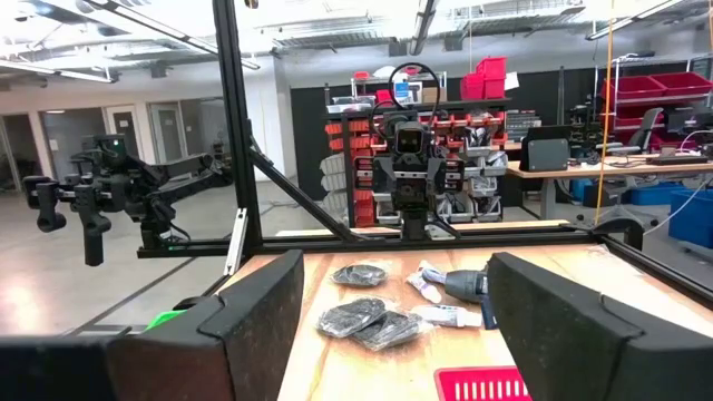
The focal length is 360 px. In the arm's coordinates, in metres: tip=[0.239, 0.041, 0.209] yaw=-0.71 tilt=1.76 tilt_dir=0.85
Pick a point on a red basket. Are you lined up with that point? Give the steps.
Red basket: pixel (496, 383)
Where the gripper would land if lowered straight down: below the image
Offset right in the image ≈ 0.089 m
Offset up in the image ≈ 0.157 m
Image right, in the arm's axes = (cos(yaw), sin(yaw)) = (cos(-0.71), sin(-0.71)) = (0.758, -0.652)
Image up, in the arm's axes = (-sin(yaw), cos(yaw)) = (0.652, 0.758)
Move = offset right × image right + offset up × image up = 0.089 × (0.758, -0.652) + 0.157 × (0.652, 0.758) = (0.170, 0.061) m
Target = tip + move = (0.239, 0.041) + (0.170, 0.061) = (0.409, 0.102) m
Length of the move = √(0.170² + 0.061²) = 0.181 m
Lined up (within 0.02 m)? 0.181 ≥ 0.02, so no
